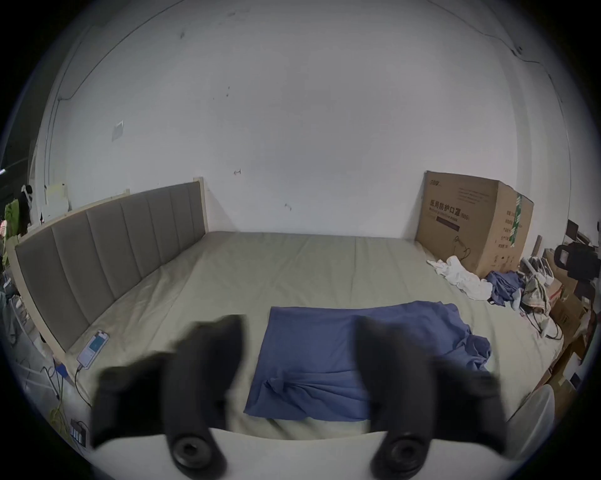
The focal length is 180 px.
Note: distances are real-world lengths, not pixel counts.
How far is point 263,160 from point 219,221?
0.519m

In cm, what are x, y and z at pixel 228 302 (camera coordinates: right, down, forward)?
(-22.7, 19.2, 50.7)

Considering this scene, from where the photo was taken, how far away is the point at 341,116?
0.881m

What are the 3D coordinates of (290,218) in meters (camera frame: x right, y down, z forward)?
(-0.062, -0.143, 1.138)

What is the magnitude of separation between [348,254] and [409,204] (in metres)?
0.630

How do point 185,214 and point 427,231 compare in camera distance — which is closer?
point 185,214

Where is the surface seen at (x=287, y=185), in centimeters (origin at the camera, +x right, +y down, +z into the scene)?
(-8.1, -34.0, 106.3)

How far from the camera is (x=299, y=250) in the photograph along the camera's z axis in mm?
890

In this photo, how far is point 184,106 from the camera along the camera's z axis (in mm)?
852

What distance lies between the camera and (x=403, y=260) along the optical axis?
80.5cm

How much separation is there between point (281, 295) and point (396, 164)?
1033 millimetres

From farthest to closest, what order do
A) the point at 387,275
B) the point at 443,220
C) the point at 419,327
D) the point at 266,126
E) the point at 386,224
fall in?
the point at 386,224 > the point at 266,126 > the point at 443,220 > the point at 387,275 > the point at 419,327

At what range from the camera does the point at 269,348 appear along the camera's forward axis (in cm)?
36.3

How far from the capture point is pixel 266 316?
468 millimetres

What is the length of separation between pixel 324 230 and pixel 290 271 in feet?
1.740

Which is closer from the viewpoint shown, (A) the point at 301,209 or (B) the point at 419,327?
(B) the point at 419,327

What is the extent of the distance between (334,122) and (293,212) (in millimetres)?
622

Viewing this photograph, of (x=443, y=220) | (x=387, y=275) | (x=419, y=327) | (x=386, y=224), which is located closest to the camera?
(x=419, y=327)

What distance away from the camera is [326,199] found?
1081 millimetres

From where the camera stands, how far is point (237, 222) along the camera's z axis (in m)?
1.165

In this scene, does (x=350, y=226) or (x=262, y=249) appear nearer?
(x=262, y=249)

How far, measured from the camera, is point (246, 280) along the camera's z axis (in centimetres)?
62.6

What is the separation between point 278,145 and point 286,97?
32.2cm
